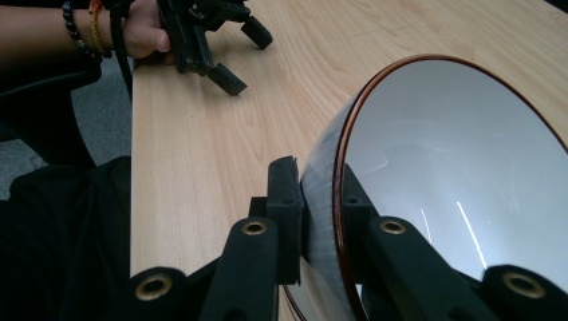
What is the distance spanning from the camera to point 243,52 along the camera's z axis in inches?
15.28

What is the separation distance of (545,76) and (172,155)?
0.431 metres

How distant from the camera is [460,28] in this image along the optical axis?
15.67 inches

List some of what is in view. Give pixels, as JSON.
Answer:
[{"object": "bowl", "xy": [454, 186]}]

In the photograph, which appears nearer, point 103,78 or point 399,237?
point 399,237

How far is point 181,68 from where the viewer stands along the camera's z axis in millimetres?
296

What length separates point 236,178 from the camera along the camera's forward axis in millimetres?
276

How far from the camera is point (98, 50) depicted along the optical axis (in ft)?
1.148

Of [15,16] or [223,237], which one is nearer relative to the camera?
[223,237]

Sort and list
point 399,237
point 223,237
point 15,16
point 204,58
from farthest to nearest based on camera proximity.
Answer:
point 15,16 → point 204,58 → point 223,237 → point 399,237

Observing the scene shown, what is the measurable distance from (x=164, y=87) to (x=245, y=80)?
100 millimetres

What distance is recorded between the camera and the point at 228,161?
0.288 metres

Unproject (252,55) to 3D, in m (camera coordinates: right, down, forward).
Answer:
(-0.041, -0.139, 0.385)

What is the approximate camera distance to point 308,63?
1.210 feet

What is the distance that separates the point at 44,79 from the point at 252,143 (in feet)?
0.900

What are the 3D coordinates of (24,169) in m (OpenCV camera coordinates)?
(-0.920, 0.032, 1.028)

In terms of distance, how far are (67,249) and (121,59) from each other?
22.2 centimetres

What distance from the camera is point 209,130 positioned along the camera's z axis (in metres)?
0.312
